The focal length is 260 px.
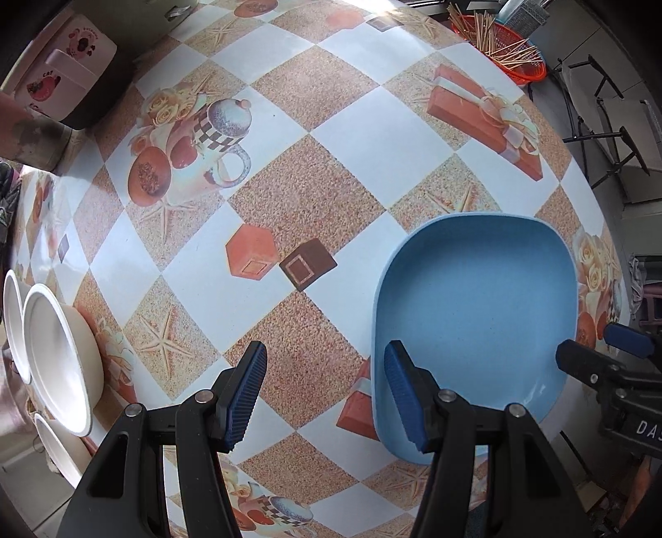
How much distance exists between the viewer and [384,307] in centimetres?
12.2

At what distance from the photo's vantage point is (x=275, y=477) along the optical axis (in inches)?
5.62

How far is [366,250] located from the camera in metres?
0.134

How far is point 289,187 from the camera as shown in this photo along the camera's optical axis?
135mm

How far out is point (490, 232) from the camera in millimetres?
116

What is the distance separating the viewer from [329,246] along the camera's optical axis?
0.135m

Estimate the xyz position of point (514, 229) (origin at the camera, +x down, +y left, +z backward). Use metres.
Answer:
(-0.029, -0.105, -0.110)

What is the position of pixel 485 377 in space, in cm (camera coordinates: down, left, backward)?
(6.0, -10.2, -13.1)

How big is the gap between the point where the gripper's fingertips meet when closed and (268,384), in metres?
0.043

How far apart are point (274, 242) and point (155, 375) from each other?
0.419 feet

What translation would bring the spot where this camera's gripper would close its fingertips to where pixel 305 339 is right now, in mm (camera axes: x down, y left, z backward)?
(-4, 11, -7)

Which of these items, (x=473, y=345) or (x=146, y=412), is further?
(x=473, y=345)

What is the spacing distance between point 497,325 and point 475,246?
0.171 ft

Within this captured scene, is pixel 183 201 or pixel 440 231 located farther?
pixel 183 201

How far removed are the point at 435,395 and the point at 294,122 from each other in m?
0.158

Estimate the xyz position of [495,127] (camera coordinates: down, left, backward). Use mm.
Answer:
(-104, -114, -119)

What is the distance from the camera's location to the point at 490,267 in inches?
5.00

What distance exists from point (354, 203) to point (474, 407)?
0.113 m

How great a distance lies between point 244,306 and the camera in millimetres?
138

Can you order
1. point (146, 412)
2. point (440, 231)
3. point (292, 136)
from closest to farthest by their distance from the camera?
point (146, 412) < point (440, 231) < point (292, 136)

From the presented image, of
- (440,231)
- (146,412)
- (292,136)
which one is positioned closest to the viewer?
(146,412)

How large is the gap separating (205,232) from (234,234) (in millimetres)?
19

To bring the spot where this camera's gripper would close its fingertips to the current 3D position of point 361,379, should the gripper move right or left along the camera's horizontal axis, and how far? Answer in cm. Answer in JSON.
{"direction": "right", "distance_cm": 2.1}

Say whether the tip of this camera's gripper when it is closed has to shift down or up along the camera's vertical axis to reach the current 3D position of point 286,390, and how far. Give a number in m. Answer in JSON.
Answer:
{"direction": "down", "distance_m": 0.028}

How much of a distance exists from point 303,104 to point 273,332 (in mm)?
141

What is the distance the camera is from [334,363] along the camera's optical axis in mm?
137
